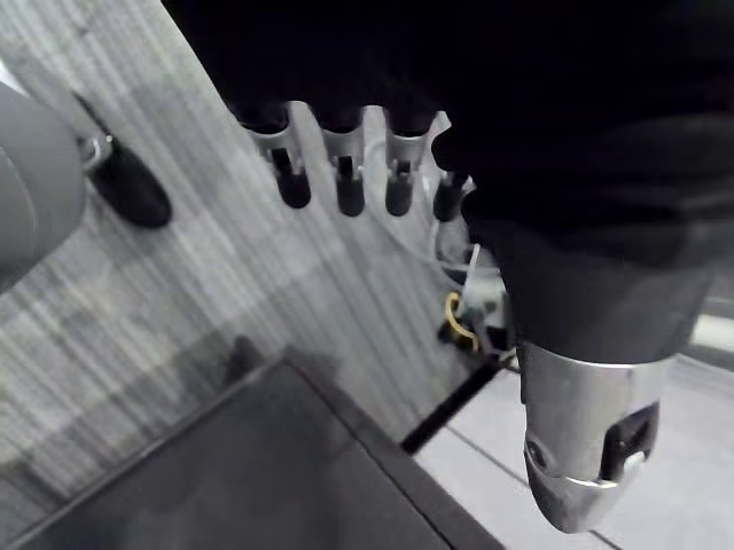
The estimated depth of the surface at (37, 48) from the camera is 432 mm.
For the surface at (321, 273) versus the surface at (562, 429), closer to the camera is the surface at (562, 429).
The distance between the lens and the surface at (655, 368) is 66 mm.
The surface at (450, 422) sits deeper in the scene than the surface at (38, 362), by 343 mm.
From where the picture was taken, the surface at (312, 101) is about 79 mm away.
